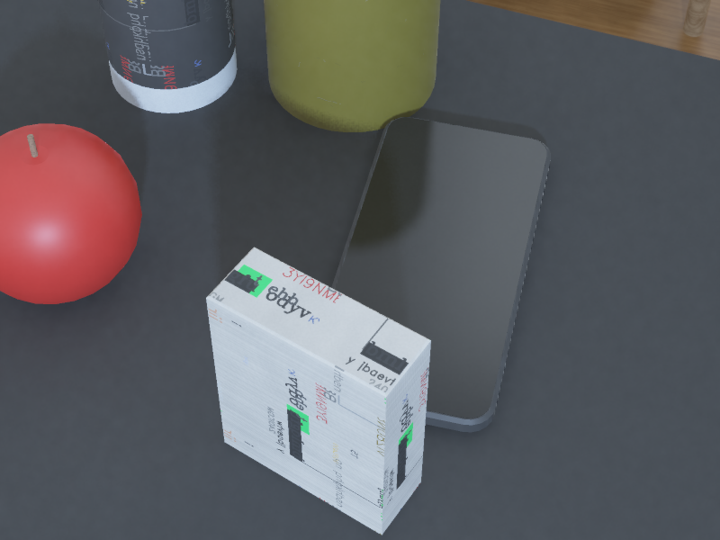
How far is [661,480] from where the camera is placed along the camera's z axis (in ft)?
1.76

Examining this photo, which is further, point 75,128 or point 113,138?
point 113,138

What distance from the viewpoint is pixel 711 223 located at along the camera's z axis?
61.8cm

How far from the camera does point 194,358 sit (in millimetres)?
571

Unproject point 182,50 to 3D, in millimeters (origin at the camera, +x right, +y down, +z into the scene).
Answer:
(-79, -97, 632)

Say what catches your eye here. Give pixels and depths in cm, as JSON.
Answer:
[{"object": "box", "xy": [319, 388], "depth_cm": 47.2}]

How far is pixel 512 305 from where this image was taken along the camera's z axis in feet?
1.90

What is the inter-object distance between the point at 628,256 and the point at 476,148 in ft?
0.28

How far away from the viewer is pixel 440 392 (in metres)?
0.55

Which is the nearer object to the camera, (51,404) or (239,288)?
(239,288)

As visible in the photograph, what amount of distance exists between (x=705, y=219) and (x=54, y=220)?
0.28m

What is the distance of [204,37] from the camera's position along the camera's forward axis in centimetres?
63.3

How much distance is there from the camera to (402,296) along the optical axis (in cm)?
58.1

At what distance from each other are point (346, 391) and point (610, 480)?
0.13m

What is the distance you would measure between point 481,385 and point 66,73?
0.26 meters

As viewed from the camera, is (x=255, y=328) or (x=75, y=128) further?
(x=75, y=128)

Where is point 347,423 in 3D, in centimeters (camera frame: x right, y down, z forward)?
(-0.4, 5.1, 47.8)

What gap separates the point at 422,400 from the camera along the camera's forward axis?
48.8 centimetres
